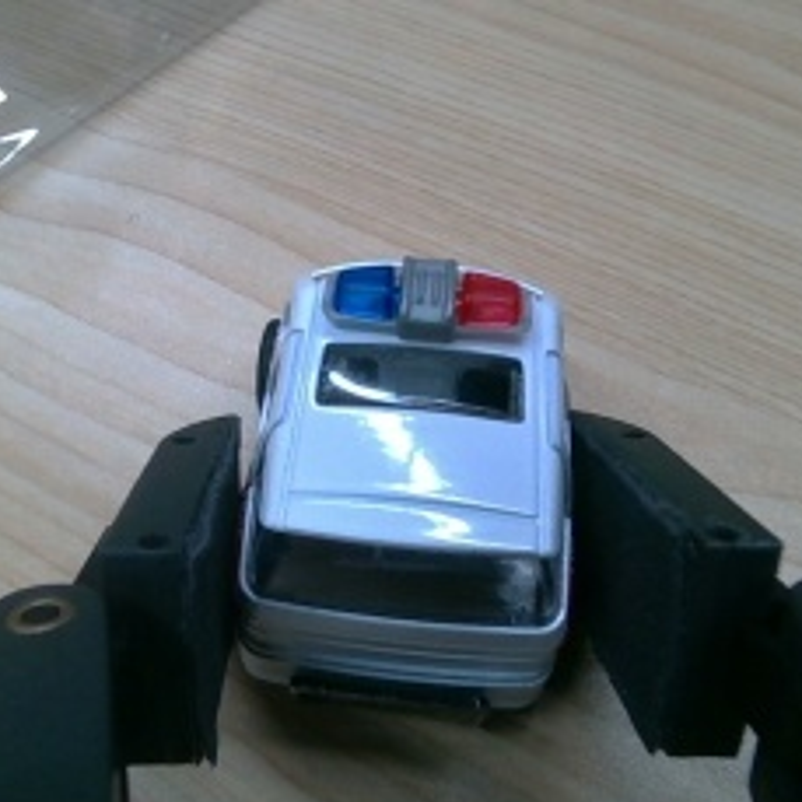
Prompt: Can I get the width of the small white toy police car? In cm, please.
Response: 3.3 centimetres

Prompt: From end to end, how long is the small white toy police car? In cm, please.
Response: 5.1 centimetres

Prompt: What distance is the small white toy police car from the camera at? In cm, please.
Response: 7.6 centimetres

